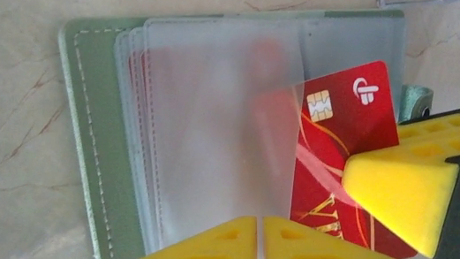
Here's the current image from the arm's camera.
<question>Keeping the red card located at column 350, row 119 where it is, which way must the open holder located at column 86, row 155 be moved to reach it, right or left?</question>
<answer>right</answer>
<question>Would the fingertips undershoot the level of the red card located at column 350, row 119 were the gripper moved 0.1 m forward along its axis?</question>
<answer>No.</answer>
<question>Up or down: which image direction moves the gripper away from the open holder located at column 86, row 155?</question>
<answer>down</answer>
